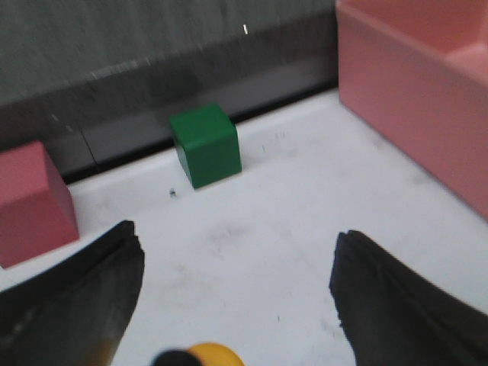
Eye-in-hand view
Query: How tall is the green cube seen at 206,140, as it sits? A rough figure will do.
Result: approx. 5 cm
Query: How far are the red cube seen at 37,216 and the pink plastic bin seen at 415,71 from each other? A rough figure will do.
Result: approx. 31 cm
